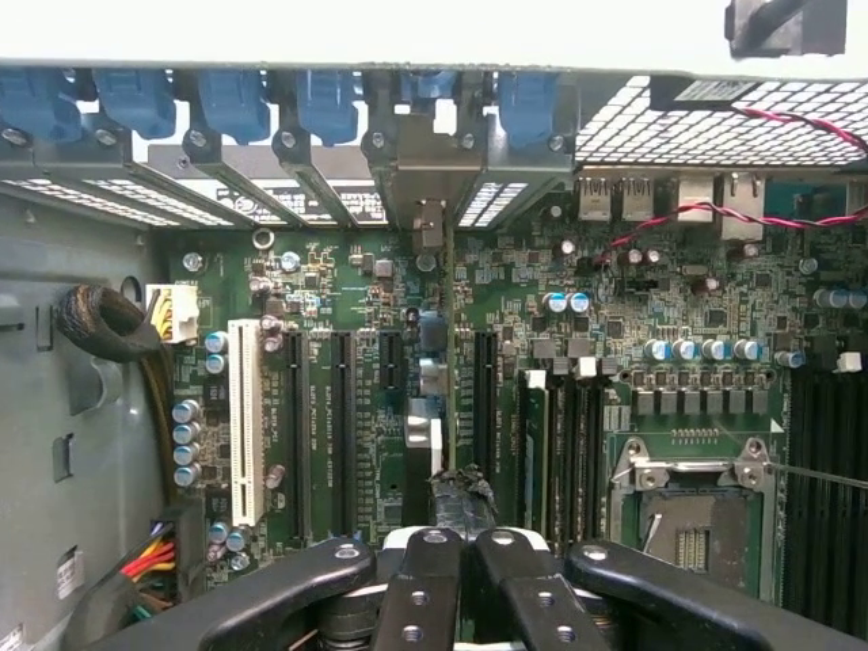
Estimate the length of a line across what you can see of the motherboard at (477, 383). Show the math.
Actual span ~ 27.3 cm
Edge pixels: (177, 375), (789, 393)
Span in pixels = sqrt((789 - 177)**2 + (393 - 375)**2) = 612 px
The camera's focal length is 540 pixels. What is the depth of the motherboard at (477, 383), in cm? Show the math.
Distance from the camera = focal length * actual span / span in pixels = 540 * 27.3 / 612 = 24.1 cm
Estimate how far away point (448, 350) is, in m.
0.166
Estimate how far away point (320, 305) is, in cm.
23.2
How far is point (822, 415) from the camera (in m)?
0.239
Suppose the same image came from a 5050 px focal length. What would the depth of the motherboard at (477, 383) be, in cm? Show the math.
Distance from the camera = focal length * actual span / span in pixels = 5050 * 27.3 / 612 = 225.3 cm
